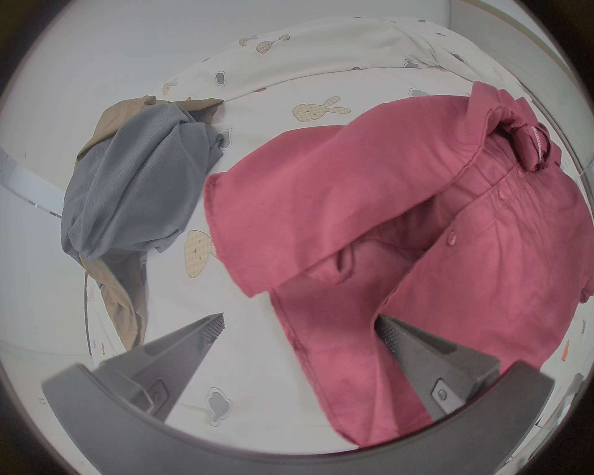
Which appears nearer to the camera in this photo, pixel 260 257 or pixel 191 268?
pixel 260 257

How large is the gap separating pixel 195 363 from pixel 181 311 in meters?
0.136

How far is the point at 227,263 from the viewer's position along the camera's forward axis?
0.083 meters

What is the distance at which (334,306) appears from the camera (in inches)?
4.63

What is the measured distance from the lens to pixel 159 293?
0.571 ft

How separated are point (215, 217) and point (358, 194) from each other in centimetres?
8.9

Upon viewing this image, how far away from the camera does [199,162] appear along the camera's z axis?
0.183 metres

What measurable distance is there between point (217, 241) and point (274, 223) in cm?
3.8

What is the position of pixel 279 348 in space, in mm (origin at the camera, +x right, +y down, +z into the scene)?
(-15, 95, 121)

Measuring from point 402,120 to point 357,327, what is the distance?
0.533 feet

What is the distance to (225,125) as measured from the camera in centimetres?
23.7

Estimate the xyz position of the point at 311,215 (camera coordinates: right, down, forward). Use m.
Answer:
(0.007, -0.011, 0.079)

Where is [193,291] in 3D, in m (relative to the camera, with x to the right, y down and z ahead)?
(-0.118, 0.060, 0.159)

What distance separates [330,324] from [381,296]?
0.148ft

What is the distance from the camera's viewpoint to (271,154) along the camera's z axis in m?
0.118

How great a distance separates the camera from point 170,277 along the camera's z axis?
0.574 feet

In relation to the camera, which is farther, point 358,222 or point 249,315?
point 249,315

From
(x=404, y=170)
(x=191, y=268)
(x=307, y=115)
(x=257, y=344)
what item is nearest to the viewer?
(x=404, y=170)

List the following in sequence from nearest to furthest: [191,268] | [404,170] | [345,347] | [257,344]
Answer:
1. [404,170]
2. [345,347]
3. [257,344]
4. [191,268]

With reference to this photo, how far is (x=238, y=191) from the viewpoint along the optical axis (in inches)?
4.18

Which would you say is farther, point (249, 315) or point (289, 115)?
point (289, 115)

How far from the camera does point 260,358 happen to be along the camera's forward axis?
0.122m

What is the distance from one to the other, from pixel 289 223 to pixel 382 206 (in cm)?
5.0
